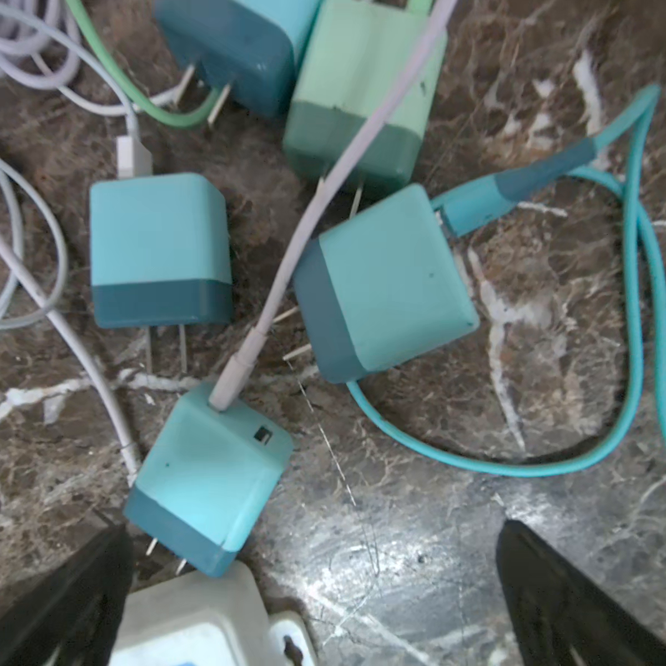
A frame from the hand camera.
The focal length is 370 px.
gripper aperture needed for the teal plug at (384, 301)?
The real width of the teal plug at (384, 301) is roughly 4.4 centimetres.
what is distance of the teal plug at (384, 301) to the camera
The teal plug at (384, 301) is at a depth of 10.1 centimetres.
